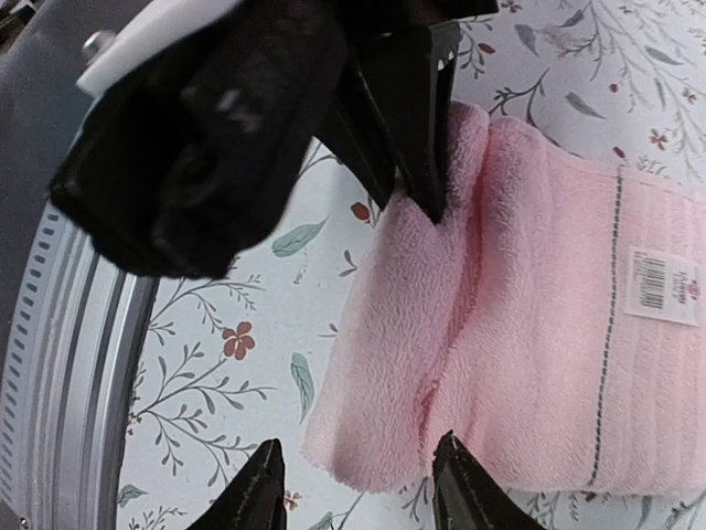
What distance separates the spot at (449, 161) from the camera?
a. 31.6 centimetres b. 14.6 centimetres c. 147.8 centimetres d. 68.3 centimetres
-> b. 14.6 centimetres
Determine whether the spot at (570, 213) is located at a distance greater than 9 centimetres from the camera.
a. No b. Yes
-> b. Yes
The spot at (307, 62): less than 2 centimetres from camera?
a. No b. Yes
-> a. No
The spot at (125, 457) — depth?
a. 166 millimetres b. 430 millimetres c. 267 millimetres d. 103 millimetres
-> a. 166 millimetres
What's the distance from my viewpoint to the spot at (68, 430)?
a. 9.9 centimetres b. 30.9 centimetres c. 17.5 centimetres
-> c. 17.5 centimetres
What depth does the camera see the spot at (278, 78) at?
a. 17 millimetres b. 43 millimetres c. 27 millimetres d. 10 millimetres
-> b. 43 millimetres
